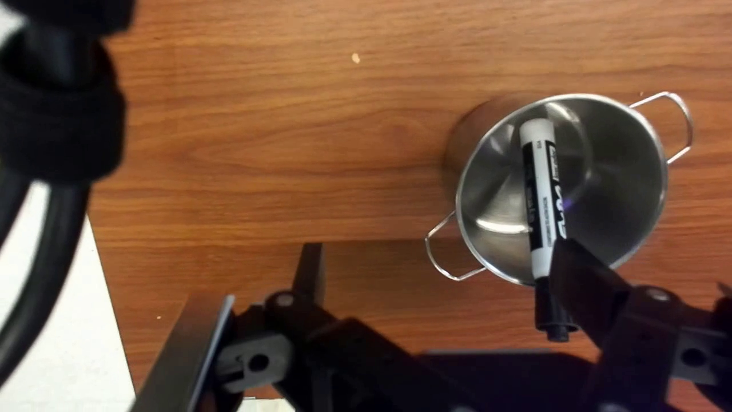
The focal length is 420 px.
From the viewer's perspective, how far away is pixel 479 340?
29.8 cm

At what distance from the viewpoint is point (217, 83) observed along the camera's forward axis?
0.252 meters

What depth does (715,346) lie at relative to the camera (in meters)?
0.100

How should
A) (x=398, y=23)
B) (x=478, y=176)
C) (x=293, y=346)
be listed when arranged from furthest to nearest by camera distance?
(x=478, y=176) > (x=398, y=23) > (x=293, y=346)

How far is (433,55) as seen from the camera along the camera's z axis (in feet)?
0.790

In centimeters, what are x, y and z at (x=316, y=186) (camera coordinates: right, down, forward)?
(-3.2, -1.3, 26.9)

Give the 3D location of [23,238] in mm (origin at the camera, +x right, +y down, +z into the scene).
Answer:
(-237, 21, 290)

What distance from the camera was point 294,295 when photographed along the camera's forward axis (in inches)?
4.56

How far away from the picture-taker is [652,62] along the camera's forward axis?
236 mm

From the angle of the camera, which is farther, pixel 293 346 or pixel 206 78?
pixel 206 78

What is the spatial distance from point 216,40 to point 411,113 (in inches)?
4.78

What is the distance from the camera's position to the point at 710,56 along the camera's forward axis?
233 mm

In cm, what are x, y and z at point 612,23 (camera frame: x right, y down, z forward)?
(13.5, -10.1, 23.1)

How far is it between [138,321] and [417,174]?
227 millimetres

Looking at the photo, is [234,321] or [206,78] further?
[206,78]

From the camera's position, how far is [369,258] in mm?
283

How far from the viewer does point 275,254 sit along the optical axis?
0.285 m

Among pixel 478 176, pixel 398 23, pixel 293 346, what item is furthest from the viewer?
pixel 478 176

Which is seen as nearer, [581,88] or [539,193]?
[539,193]

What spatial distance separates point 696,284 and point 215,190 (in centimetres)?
32.0

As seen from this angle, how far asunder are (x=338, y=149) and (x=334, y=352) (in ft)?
0.613

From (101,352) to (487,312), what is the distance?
0.944 feet
